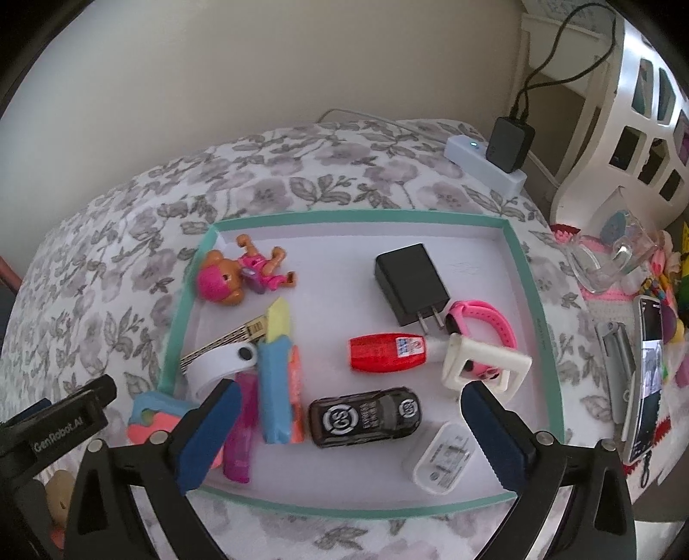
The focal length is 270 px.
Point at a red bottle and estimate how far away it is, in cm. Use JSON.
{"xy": [383, 352], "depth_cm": 17.0}
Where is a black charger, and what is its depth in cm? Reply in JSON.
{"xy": [411, 282], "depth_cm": 18.7}
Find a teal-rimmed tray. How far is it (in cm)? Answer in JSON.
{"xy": [534, 297], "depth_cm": 18.0}
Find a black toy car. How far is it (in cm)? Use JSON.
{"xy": [365, 416], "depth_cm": 14.4}
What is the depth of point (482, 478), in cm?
14.1
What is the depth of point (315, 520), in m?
0.137
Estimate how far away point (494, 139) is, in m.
0.238
